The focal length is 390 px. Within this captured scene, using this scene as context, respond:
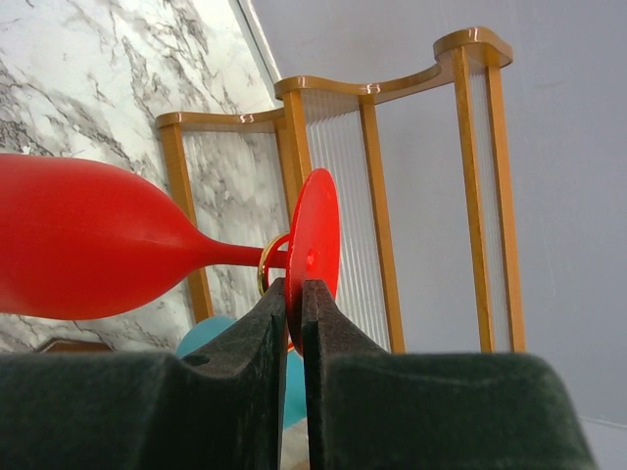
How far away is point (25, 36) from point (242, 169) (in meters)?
0.24

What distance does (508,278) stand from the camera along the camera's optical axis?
365mm

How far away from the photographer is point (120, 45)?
1.249 ft

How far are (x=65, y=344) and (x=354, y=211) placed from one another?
0.32 metres

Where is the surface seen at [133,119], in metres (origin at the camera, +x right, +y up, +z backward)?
(-0.184, 0.119, -0.389)

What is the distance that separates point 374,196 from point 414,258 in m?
0.21

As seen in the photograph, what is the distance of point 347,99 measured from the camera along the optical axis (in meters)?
0.39

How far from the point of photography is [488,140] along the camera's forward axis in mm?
353

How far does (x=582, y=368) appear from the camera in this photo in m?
0.57

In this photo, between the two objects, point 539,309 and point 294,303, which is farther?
point 539,309

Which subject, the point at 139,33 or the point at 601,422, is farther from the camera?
the point at 601,422

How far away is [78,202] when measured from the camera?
146mm

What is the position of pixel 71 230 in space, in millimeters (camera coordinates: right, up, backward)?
(-91, 2, -143)

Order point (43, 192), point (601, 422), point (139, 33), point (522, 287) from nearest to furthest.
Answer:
point (43, 192), point (139, 33), point (522, 287), point (601, 422)

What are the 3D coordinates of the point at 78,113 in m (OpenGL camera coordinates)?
(-0.217, 0.113, -0.349)

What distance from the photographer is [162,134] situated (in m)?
0.40

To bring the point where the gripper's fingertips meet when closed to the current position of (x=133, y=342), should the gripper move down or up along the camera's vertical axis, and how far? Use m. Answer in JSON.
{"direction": "down", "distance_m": 0.086}

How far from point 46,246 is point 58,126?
25.5 cm

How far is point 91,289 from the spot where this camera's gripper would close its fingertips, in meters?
0.08

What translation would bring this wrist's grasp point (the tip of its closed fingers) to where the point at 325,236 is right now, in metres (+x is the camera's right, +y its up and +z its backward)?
(0.011, 0.018, -0.017)

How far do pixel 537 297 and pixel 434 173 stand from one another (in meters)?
0.23

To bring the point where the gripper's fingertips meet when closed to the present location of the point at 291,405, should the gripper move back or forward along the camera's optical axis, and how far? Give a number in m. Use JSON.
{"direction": "forward", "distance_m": 0.105}

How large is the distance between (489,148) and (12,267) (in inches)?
14.09

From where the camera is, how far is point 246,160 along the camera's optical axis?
0.50 metres

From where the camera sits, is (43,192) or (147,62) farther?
(147,62)

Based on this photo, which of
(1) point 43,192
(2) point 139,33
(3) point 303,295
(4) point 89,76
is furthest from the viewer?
(2) point 139,33

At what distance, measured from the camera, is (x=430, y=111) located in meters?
0.47
